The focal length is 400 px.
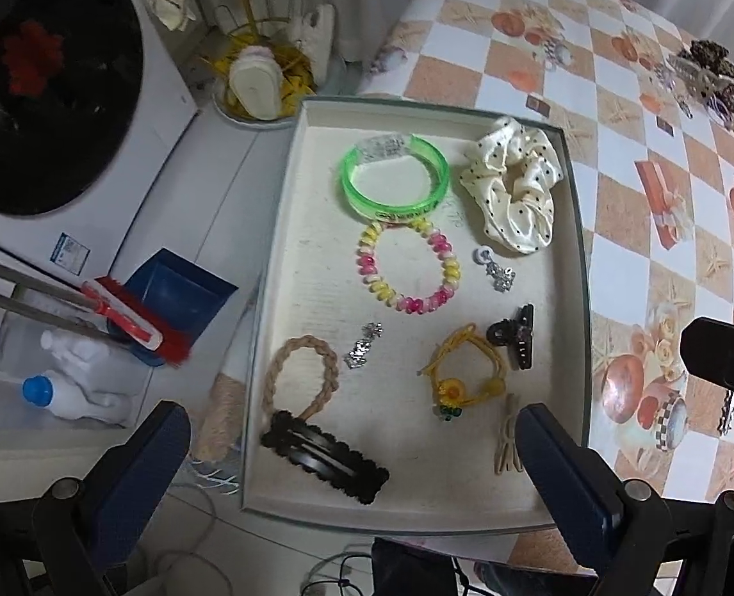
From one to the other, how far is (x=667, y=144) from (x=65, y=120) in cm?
93.3

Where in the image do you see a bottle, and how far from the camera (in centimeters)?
(73,399), 60.8 centimeters

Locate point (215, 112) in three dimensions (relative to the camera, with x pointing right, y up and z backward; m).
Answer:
(-0.434, 0.535, -0.993)

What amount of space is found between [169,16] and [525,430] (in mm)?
919

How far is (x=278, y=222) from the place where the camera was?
252 millimetres

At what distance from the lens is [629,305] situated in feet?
0.89

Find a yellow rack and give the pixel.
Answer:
[248,2]

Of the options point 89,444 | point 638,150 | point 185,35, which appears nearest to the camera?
point 638,150

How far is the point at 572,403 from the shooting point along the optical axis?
23.2cm

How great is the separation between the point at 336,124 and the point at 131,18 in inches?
27.00

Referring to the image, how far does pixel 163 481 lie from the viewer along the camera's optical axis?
8.3cm

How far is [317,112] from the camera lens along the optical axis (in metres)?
0.28

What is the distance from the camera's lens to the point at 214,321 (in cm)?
84.3

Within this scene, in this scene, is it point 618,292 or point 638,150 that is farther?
point 638,150

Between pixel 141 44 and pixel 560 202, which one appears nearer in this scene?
pixel 560 202

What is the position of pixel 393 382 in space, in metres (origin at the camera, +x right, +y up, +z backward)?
(0.017, -0.054, -0.249)

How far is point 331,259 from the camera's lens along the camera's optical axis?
0.888ft

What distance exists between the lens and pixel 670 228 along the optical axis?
289 millimetres

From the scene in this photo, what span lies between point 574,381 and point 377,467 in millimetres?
142

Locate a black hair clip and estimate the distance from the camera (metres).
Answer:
(326, 457), 0.234 metres

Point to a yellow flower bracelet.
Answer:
(467, 377)

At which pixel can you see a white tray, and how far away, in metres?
(284, 252), 0.271 metres

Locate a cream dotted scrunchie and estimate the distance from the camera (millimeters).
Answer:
(515, 182), 265 millimeters
